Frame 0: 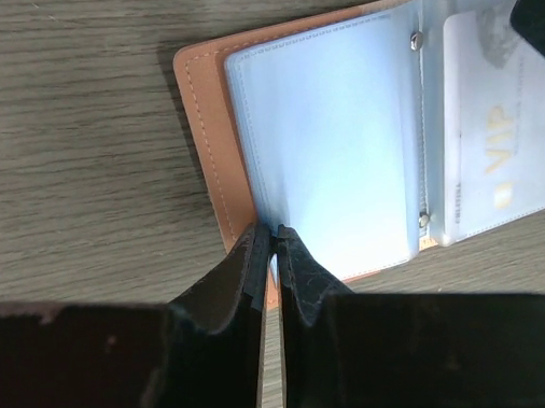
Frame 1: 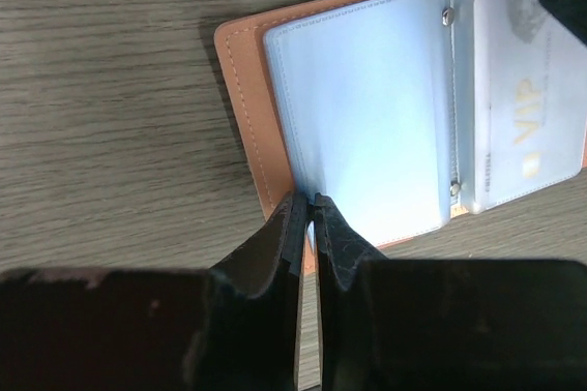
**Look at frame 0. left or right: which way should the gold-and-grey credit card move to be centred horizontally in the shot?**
left

